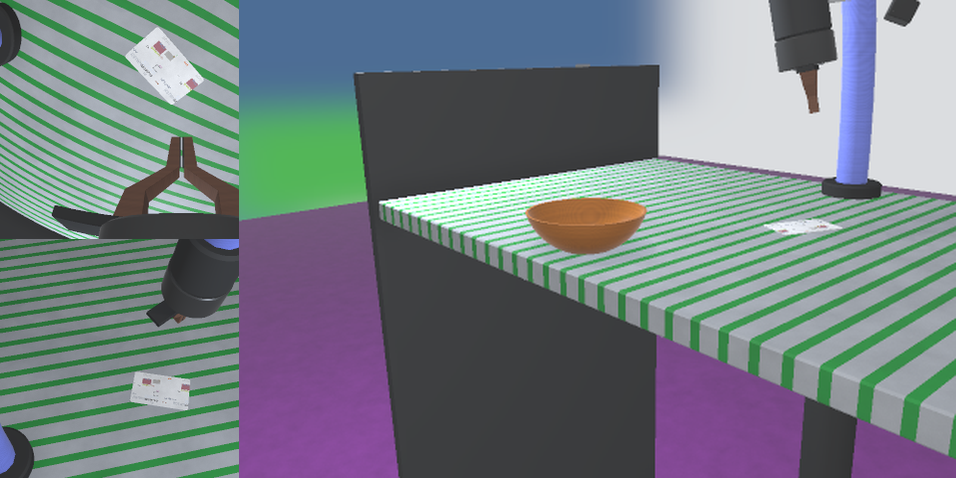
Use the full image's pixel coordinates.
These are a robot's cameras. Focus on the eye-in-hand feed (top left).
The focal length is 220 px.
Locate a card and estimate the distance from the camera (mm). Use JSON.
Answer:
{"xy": [164, 66], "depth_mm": 249}

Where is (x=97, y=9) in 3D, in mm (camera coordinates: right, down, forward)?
(-31, -124, 234)

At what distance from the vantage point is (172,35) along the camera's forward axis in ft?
0.75

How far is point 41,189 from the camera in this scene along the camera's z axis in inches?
17.98

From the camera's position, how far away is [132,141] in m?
0.32

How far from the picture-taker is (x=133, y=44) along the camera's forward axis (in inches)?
9.67

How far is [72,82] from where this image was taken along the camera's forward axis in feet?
0.96

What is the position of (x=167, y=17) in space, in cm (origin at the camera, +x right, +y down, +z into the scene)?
(4.9, -11.1, 21.9)

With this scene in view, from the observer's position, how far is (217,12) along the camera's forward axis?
20.1 cm

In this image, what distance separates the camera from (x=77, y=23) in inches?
9.81

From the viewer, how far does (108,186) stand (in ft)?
1.28
